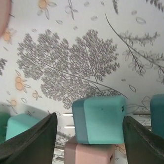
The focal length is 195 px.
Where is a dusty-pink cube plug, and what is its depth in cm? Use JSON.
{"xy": [89, 163], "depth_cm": 18.0}
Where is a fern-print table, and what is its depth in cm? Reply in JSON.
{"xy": [81, 51], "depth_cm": 19.3}
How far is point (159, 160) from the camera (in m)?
0.069
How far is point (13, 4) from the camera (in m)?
0.217
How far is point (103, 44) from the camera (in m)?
0.184
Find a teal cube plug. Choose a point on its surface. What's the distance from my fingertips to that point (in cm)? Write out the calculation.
Where the fingertips would meet: at (89, 119), depth: about 14.9 cm
Teal cube plug: at (103, 117), depth: about 16.7 cm
Forward = object depth - fingertip depth = 16.7 - 14.9 = 1.8 cm
Right of the fingertips: about 1.1 cm
Down from the fingertips: about 0.1 cm
Distance = sqrt(forward^2 + right^2 + down^2) = sqrt(1.8^2 + 1.1^2 + 0.1^2) = 2.1 cm
